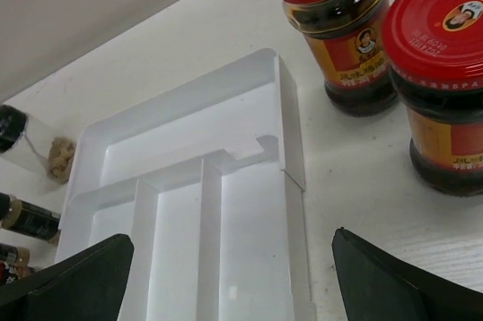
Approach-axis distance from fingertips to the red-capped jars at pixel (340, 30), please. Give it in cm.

13.4

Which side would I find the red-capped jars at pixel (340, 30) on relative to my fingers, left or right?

right

